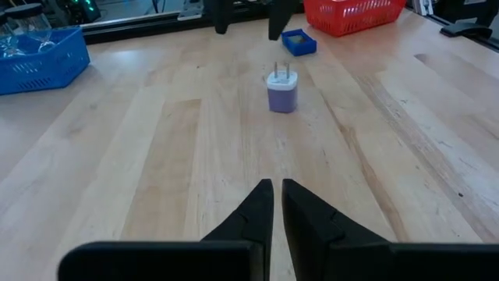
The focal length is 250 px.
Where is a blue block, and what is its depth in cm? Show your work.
Location: (300, 44)
Edges: (284, 45), (314, 39)
Size in the image = √((314 - 284)² + (45 - 39)²) = 31 px
Real size ≈ 4.7 cm
Distance from the camera = focal length · real size / size in the image = 250 · 4.7 / 31 = 37.9 cm
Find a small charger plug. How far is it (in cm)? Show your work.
Location: (283, 78)
Edges: (281, 111), (282, 70)
Size in the image = √((282 - 281)² + (111 - 70)²) = 41 px
Real size ≈ 4.3 cm
Distance from the camera = focal length · real size / size in the image = 250 · 4.3 / 41 = 26.2 cm
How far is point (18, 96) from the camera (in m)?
0.381
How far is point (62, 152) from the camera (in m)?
0.264
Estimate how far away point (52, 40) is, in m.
0.409
